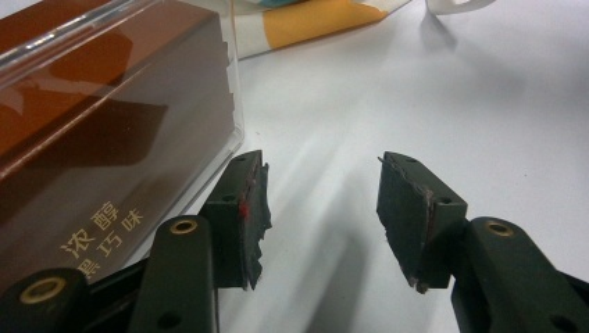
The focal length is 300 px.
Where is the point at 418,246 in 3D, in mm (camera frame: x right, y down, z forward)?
(31, 20, 74)

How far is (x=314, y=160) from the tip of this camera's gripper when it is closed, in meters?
0.03

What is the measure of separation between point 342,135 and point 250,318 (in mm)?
92

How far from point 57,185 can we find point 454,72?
204mm

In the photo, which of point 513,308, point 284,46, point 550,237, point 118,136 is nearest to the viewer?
point 513,308

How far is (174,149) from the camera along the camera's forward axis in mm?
100

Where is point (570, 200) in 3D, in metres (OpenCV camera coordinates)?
(0.126, 0.015, 0.136)

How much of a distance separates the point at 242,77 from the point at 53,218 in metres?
0.12

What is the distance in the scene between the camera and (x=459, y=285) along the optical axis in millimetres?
68

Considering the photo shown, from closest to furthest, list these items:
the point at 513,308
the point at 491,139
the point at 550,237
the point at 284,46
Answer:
the point at 513,308 < the point at 550,237 < the point at 491,139 < the point at 284,46

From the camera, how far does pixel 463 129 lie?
6.25 inches

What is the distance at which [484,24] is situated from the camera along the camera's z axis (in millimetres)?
224

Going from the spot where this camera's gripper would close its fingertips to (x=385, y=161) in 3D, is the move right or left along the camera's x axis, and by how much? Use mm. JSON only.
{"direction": "right", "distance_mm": 19}

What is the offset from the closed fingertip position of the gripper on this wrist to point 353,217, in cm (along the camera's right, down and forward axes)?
(1.5, 1.3, 1.2)

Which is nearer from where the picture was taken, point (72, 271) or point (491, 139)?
point (72, 271)

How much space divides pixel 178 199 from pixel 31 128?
56mm

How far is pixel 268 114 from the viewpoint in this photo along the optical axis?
15.6cm

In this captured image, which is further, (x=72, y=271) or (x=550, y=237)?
(x=550, y=237)

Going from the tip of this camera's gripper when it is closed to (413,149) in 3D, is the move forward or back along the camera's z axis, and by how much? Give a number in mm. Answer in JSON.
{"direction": "forward", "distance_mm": 35}

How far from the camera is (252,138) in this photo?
14.6 cm

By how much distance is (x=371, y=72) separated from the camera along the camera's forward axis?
0.18 m

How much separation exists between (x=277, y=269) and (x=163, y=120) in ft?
0.21

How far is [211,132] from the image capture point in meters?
0.12

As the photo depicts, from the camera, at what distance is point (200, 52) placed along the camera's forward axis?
0.09 metres

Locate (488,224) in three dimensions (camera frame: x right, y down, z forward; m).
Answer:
(0.043, 0.013, 0.067)

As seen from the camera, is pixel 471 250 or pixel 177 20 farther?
pixel 177 20

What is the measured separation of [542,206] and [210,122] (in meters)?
0.15
